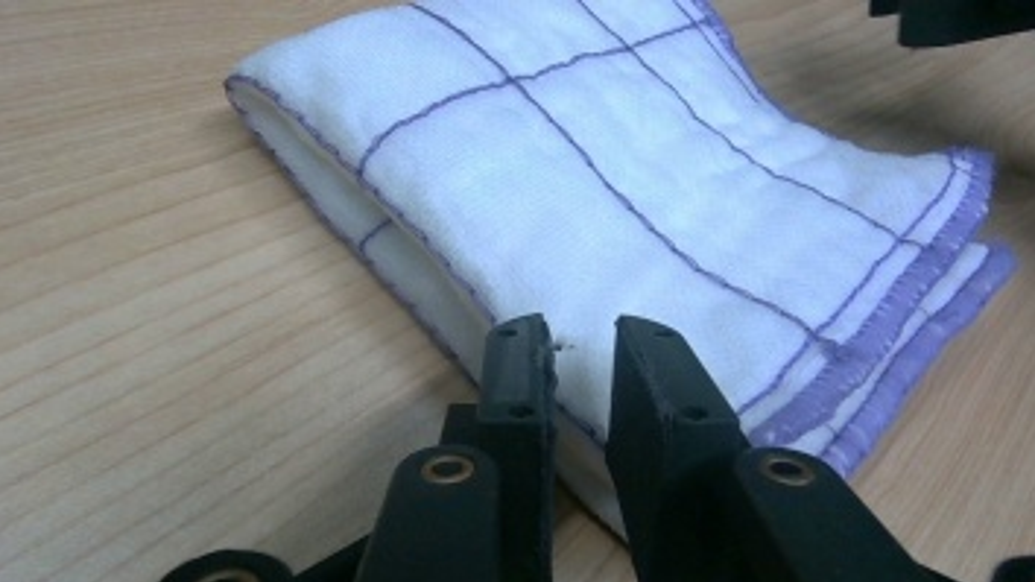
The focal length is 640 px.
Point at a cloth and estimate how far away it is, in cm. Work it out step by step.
Location: (548, 156)
Edges: (305, 35), (922, 370)
Apparent span = √((922 - 305)² + (370 - 35)²) = 702 px
Physical span ≈ 15.3 cm
Depth = focal length × physical span / apparent span = 640 × 15.3 / 702 = 13.9 cm
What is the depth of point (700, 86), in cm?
17.2
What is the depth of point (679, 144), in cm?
15.6
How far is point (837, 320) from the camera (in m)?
0.129
